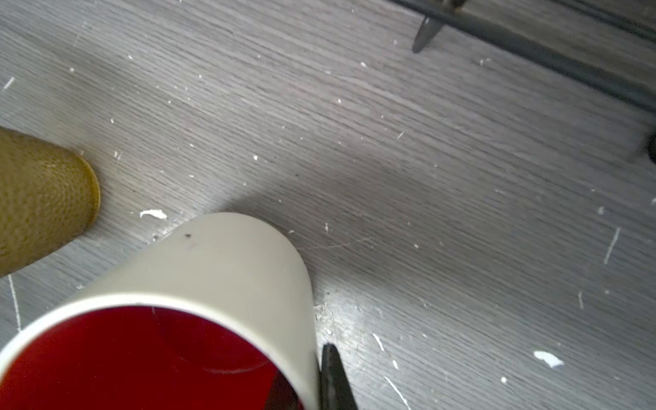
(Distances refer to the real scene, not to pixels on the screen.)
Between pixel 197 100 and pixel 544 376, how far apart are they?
216 millimetres

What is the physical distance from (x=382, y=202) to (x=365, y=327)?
0.062 meters

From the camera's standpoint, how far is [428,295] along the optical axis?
14.8cm

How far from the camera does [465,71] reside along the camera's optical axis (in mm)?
135

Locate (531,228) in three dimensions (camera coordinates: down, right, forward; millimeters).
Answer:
(10, 95, 141)

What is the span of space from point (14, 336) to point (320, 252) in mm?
203

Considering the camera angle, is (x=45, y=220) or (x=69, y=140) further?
(x=69, y=140)

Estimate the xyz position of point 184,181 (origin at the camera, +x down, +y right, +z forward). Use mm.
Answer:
(-12, -79, 150)

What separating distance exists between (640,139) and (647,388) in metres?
0.107

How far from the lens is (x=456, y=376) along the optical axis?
151 mm

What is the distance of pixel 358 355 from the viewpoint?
154 mm

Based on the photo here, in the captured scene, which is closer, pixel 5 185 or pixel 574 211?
pixel 5 185

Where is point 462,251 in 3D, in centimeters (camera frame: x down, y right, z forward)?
(2.1, 6.5, 14.4)

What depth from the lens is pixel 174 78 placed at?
145 millimetres

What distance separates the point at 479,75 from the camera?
135 millimetres

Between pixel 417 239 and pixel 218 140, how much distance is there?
11.3 centimetres

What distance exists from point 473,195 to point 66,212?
198 millimetres

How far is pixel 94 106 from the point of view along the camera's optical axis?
0.491ft

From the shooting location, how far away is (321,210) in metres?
0.147

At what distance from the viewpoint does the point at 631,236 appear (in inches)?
5.46
